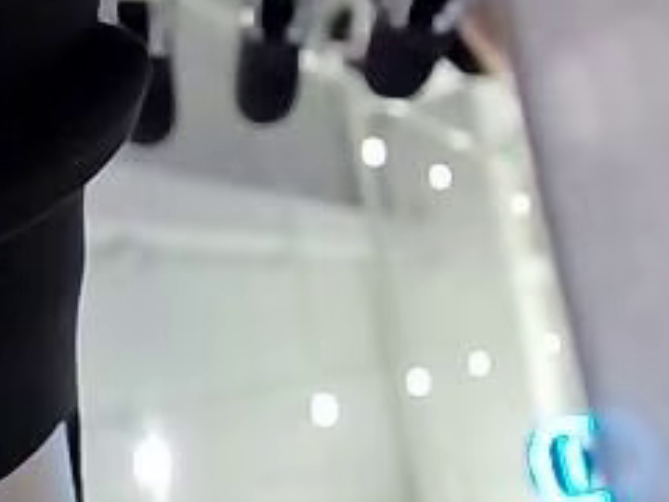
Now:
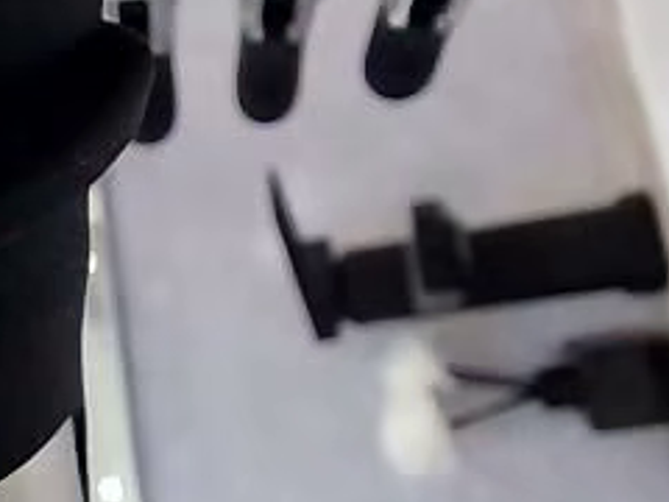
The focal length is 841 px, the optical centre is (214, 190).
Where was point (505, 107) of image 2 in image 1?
out of view
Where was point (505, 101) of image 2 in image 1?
out of view
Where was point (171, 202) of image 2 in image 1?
[599, 23]
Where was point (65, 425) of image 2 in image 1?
on the gripper
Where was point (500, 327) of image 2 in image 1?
out of view
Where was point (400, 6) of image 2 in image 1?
on the gripper
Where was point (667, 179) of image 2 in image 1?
out of view
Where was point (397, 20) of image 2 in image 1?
on the gripper
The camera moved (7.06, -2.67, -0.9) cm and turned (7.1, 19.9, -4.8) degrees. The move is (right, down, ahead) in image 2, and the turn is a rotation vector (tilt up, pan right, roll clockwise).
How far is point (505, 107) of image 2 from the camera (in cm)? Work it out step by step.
In image 1: out of view, so can't triangulate
Estimated depth ≈ 47.4 cm
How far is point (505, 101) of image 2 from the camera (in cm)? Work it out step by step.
In image 1: out of view, so can't triangulate
Estimated depth ≈ 47.4 cm
